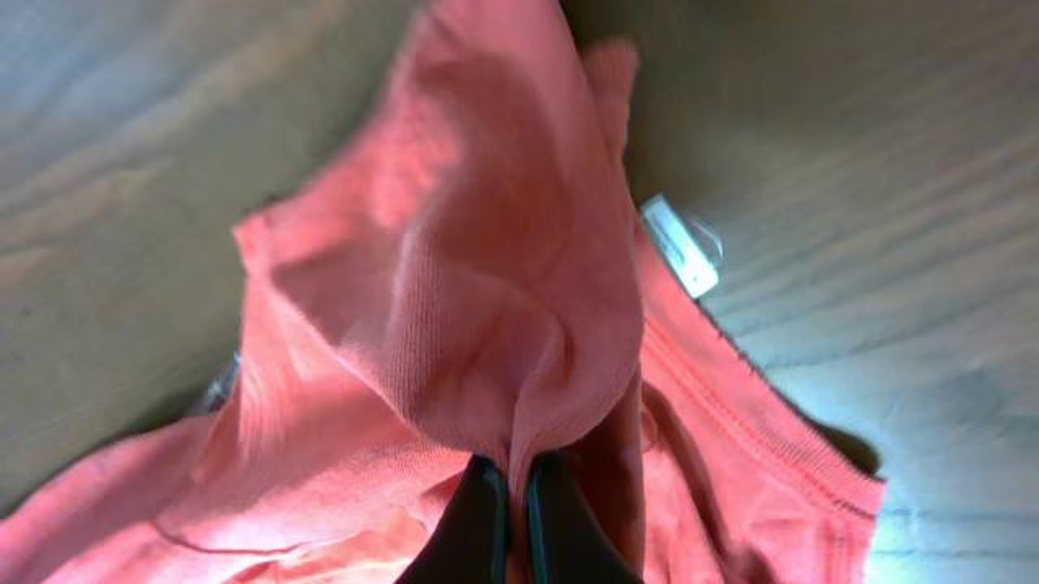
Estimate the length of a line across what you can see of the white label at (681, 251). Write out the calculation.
Real size: about 3.5 cm
Edges: (648, 201), (707, 290)
Apparent size = sqrt((707 - 648)^2 + (290 - 201)^2) = 107 px
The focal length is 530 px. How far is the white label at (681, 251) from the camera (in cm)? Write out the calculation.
Depth = focal length * real size / apparent size = 530 * 3.5 / 107 = 17.3 cm
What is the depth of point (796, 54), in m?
0.145
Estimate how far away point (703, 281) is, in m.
0.171
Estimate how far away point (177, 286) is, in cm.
25.2
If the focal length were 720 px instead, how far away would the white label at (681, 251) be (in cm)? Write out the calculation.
Depth = focal length * real size / apparent size = 720 * 3.5 / 107 = 23.6 cm
